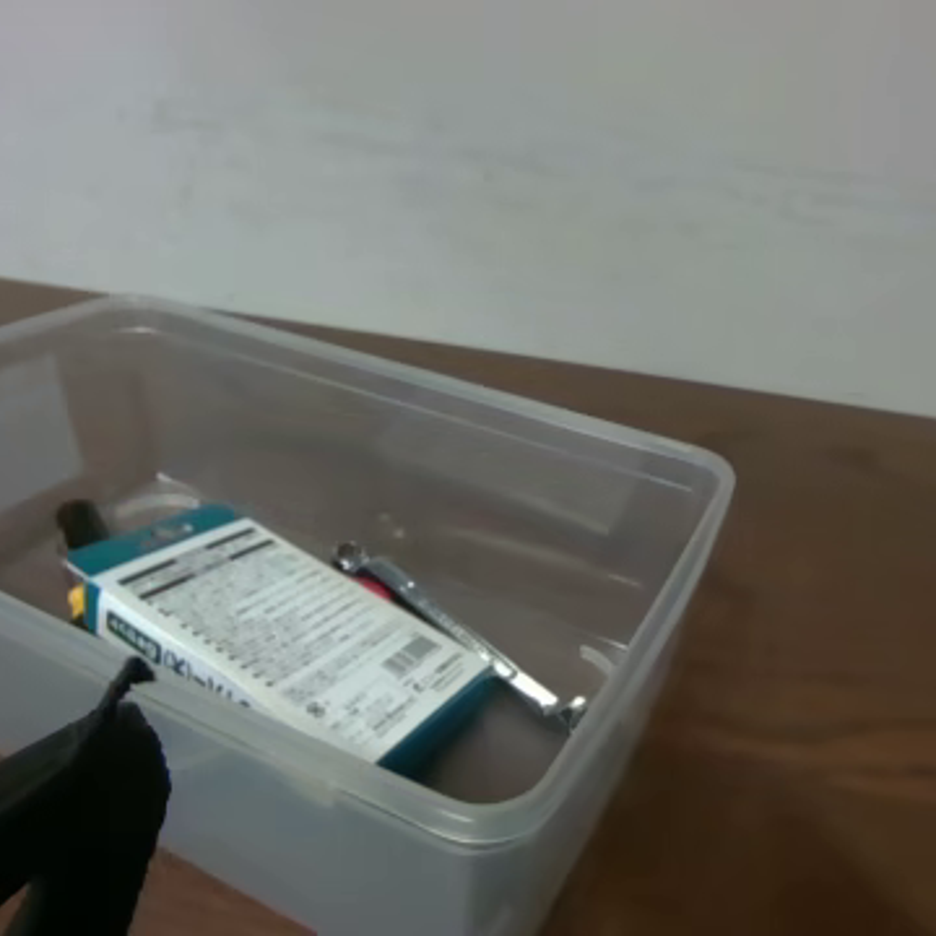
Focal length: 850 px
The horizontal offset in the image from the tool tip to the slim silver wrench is 3 centimetres left.
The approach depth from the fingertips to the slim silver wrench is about 21 centimetres.
